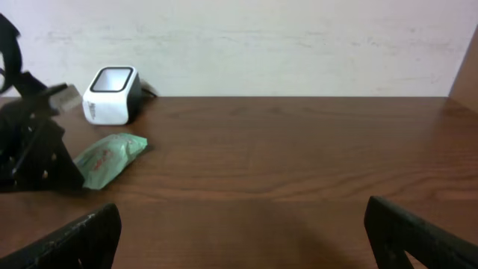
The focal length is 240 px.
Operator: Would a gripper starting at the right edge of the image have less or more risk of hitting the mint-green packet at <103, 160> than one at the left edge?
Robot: less
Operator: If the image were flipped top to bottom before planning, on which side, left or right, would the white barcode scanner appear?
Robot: left
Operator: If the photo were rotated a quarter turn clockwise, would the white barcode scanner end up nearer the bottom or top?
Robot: top
